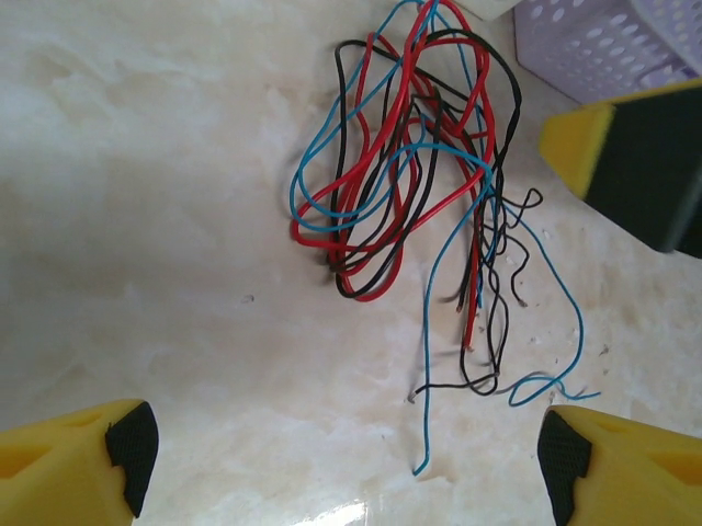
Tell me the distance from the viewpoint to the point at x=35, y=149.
~14.6cm
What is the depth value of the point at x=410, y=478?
~20.5cm
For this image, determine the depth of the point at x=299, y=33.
~21.8cm
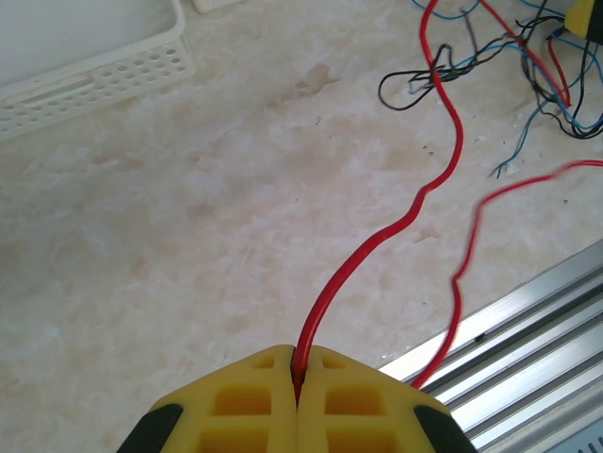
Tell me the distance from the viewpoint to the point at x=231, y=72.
~38.0cm
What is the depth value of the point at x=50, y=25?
~38.4cm
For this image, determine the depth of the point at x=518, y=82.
~37.9cm
